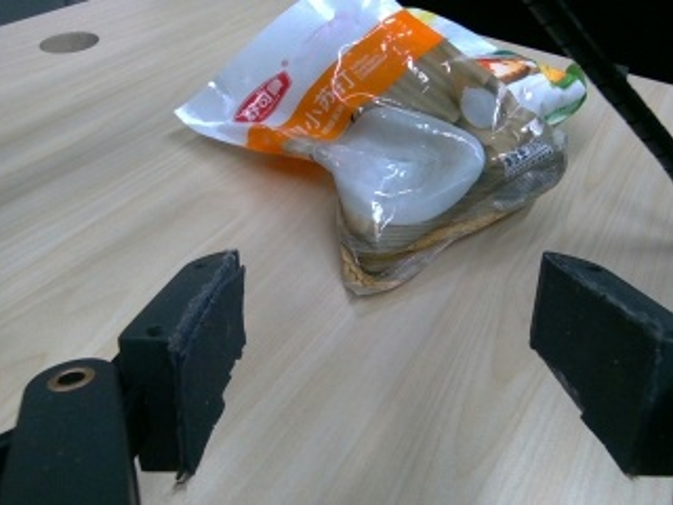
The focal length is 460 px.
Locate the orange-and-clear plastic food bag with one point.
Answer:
(398, 135)

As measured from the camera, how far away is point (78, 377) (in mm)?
68

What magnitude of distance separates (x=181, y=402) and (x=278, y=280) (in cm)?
15.6

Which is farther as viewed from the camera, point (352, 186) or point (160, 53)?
point (160, 53)

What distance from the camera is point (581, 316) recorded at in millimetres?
85

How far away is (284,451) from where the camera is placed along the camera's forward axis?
16.9 cm

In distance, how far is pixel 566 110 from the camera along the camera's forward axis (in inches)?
11.32

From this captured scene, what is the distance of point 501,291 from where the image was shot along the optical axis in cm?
22.3

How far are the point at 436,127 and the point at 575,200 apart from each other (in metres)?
0.10

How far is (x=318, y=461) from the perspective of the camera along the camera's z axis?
166 mm

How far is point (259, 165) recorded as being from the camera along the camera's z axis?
290 millimetres

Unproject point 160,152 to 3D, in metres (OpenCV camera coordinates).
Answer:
(-0.114, -0.065, 0.298)

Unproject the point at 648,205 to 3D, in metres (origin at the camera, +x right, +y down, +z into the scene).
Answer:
(0.190, -0.029, 0.271)

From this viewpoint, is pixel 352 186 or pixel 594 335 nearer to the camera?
pixel 594 335

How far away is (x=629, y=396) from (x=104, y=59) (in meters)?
0.44

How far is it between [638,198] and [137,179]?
0.31 metres

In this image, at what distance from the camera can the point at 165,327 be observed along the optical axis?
71 millimetres

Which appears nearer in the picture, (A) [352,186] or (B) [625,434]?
(B) [625,434]
